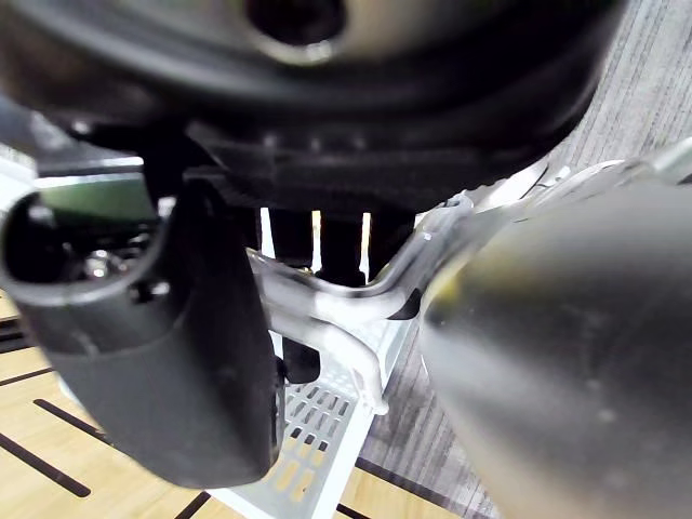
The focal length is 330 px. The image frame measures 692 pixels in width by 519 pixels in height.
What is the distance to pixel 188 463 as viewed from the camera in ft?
0.20

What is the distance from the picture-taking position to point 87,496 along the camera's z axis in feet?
1.22

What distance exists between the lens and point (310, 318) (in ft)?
0.28

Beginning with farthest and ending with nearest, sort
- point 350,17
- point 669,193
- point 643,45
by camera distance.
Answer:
point 643,45 → point 669,193 → point 350,17

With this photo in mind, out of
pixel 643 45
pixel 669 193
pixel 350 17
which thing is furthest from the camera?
pixel 643 45

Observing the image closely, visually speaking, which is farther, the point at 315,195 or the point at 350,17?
the point at 315,195

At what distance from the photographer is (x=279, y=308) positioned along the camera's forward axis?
8.1 cm

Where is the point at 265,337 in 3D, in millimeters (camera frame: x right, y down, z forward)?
(-18, 15, 67)

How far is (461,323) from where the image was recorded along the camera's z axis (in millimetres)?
71

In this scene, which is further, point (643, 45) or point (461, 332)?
point (643, 45)

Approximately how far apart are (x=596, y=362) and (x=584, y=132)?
645 millimetres

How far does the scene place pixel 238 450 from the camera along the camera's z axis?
63 millimetres

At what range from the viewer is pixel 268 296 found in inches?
3.15

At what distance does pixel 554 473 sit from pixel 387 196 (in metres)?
0.06

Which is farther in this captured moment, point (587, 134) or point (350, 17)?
point (587, 134)

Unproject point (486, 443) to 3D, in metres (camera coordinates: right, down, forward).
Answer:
(0.026, 0.035, 0.063)

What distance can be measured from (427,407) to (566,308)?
0.71 metres

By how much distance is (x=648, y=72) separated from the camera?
0.50m

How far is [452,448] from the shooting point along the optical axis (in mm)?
688

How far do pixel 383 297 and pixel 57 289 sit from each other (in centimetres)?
6.0

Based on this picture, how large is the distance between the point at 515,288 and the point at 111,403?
0.235 feet

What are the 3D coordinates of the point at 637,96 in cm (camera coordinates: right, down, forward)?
(45.3, -26.5, 51.1)

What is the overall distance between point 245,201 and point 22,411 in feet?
2.09
